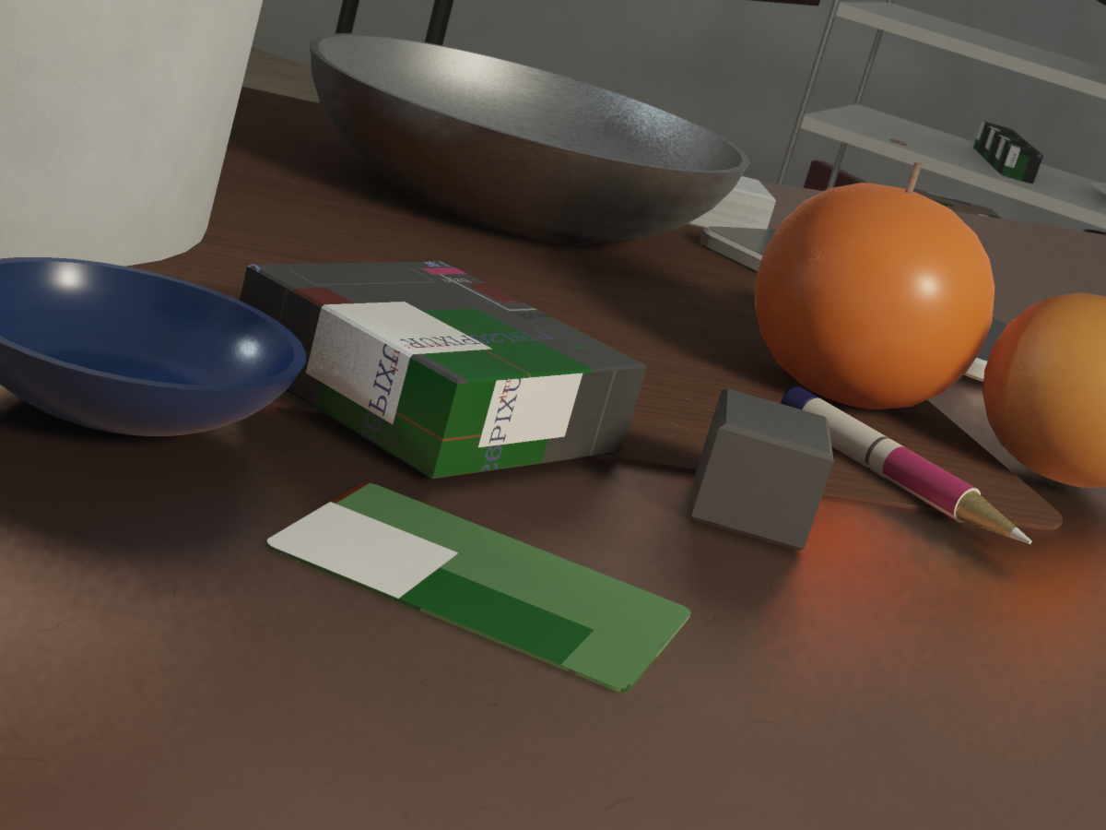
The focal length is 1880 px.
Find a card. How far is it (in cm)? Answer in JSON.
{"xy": [487, 584], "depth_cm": 41.9}
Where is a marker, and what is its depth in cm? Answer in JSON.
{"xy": [905, 468], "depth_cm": 55.9}
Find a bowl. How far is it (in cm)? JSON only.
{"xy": [137, 345], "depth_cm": 48.4}
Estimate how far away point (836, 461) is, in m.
0.57
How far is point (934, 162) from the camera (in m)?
2.38
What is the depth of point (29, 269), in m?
0.47
